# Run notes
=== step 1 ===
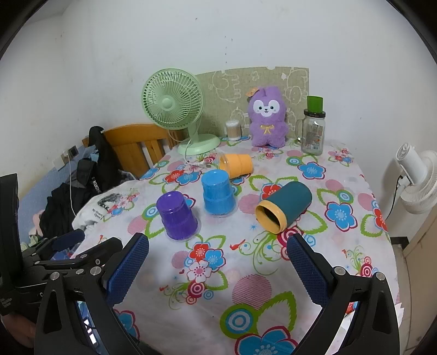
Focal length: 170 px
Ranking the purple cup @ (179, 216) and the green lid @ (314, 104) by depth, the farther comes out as the green lid.
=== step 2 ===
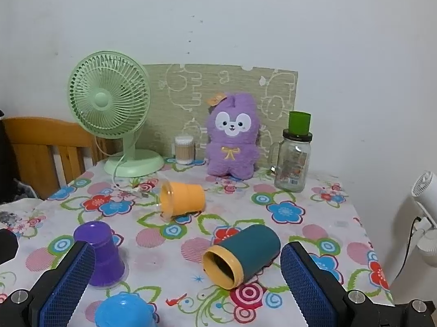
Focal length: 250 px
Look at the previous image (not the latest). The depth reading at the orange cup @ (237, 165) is 40.9 cm.
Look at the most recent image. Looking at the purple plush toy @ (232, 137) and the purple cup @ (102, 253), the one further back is the purple plush toy.
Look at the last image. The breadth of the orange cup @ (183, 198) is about 6.2 cm.
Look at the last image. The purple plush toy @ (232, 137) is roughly 13.7 cm across.
